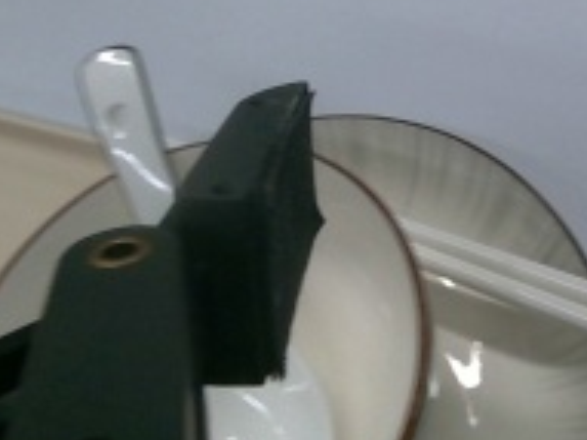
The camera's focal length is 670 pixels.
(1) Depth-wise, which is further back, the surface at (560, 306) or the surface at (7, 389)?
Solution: surface at (560, 306)
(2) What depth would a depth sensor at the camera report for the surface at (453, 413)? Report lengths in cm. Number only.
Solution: 19.1
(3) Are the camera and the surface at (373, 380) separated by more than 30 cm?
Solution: no
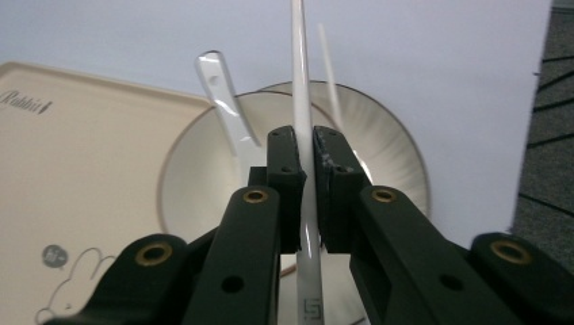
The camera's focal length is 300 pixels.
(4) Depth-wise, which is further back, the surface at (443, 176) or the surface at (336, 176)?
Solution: surface at (443, 176)
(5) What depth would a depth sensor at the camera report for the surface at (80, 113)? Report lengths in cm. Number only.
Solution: 33.1
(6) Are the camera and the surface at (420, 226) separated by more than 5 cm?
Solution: yes
